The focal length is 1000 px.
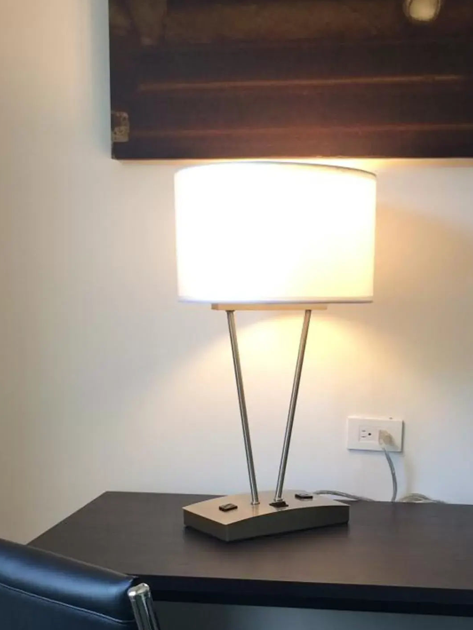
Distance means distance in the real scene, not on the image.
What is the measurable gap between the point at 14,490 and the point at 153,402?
37cm

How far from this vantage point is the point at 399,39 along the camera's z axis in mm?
1994

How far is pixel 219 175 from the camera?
1732 millimetres

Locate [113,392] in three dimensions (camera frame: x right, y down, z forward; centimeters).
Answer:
(-26, 17, 217)

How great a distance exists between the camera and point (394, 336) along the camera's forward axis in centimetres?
205

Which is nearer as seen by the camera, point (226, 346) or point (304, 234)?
point (304, 234)

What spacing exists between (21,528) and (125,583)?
1.20 metres

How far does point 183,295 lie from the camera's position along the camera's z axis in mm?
1797

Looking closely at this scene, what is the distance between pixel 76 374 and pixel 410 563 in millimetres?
892

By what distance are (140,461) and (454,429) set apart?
2.23 ft

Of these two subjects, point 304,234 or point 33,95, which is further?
point 33,95

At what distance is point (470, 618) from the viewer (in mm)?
2024

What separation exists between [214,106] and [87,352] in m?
0.58

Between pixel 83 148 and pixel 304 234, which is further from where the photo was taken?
pixel 83 148

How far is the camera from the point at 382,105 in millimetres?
2005

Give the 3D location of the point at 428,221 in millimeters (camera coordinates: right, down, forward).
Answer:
(389, -189, 2025)

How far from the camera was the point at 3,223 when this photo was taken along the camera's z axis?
7.19ft

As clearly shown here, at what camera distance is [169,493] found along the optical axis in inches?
84.3

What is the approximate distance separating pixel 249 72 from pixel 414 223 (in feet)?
1.46

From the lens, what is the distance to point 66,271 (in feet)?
7.12

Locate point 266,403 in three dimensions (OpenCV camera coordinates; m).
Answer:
(0.06, 0.19, 2.11)
